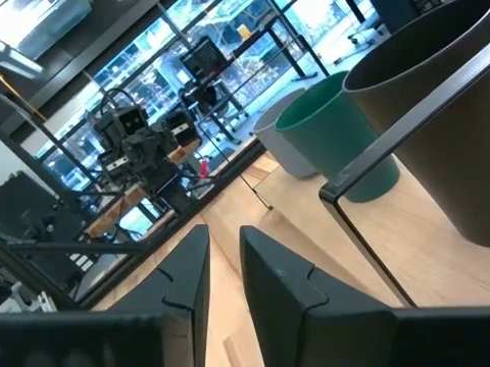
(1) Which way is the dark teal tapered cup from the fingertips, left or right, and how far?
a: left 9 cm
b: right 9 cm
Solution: b
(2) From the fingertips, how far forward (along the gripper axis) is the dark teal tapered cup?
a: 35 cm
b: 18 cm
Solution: b
